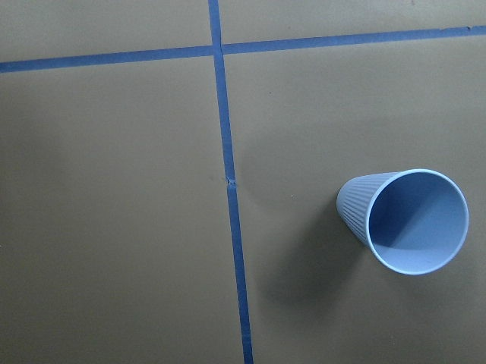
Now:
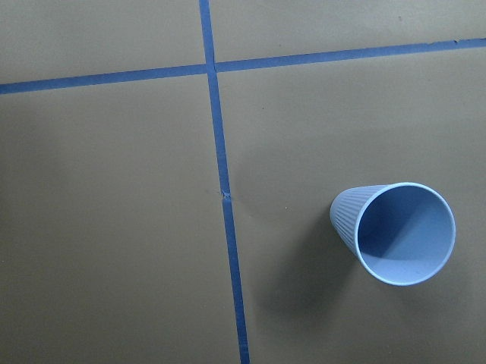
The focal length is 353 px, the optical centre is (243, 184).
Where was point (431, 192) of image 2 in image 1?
[445, 179]
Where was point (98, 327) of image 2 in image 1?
[97, 315]
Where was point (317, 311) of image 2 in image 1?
[322, 301]
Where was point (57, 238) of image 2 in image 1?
[56, 223]
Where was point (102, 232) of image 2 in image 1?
[102, 218]
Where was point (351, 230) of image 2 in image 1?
[362, 217]
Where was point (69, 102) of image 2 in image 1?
[70, 83]
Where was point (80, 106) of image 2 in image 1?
[81, 87]
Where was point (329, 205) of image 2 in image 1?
[336, 193]
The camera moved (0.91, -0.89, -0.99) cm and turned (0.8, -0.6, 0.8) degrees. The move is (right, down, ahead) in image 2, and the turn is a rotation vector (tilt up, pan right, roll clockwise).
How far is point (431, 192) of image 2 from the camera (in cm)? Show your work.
Same point in image 1: (445, 179)
Lens distortion: small
Without the rotation = (445, 179) rotated by (-0.8, 0.6, -0.8) degrees = (450, 181)
Parallax in x = 450 - 431 = 19 px
Pixels from centre = 450 - 243 = 207 px
Depth = (focal length * move right - pixels from centre * move ahead) / parallax = (353 * 0.91 - 207 * (-0.99)) / 19 = (321.23 - (-204.93)) / 19 = 526.16 / 19 = 27.7 cm
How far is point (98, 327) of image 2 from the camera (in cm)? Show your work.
Same point in image 1: (97, 315)
Lens distortion: small
Without the rotation = (97, 315) rotated by (-0.8, 0.6, -0.8) degrees = (102, 322)
Parallax in y = 322 - 327 = -5 px, too small to triangulate
Depth by eye ~ 36.9 cm
